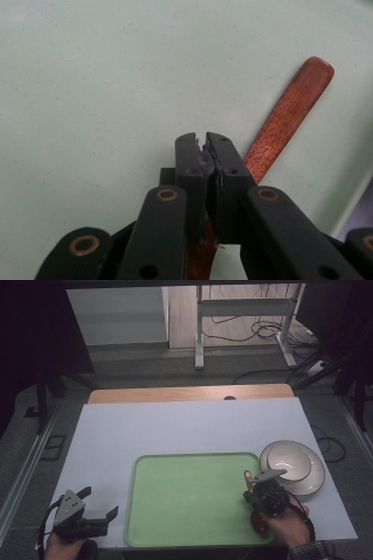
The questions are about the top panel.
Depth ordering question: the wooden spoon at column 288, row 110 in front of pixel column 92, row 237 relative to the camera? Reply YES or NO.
NO
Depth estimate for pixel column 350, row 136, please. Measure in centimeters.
12.6
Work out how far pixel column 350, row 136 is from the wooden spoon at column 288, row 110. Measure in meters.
0.033
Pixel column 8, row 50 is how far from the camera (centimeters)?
14.2
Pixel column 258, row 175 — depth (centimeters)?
11.3
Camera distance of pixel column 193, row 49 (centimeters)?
14.2
